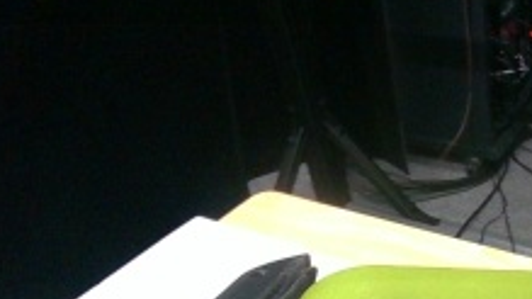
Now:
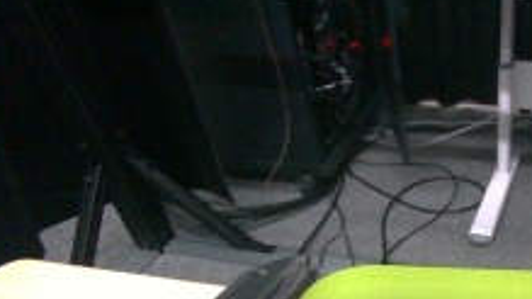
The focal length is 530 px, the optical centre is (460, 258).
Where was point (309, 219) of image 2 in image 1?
[472, 199]
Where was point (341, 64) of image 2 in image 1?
[519, 51]
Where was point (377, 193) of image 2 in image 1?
out of view
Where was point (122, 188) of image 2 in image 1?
[316, 150]
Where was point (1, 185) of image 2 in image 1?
[228, 138]
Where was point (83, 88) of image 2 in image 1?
[301, 58]
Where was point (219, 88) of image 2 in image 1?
[411, 66]
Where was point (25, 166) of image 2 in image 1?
[247, 123]
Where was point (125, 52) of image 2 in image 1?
[339, 27]
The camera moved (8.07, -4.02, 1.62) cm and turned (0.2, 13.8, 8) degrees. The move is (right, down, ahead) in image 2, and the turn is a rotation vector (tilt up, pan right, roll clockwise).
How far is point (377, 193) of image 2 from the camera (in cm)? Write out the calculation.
Match in image 1: out of view, so can't triangulate
Depth: about 178.0 cm
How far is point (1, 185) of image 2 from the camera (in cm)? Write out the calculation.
Match in image 1: (228, 138)
Lens distortion: too large to triangulate
Depth: about 122.8 cm
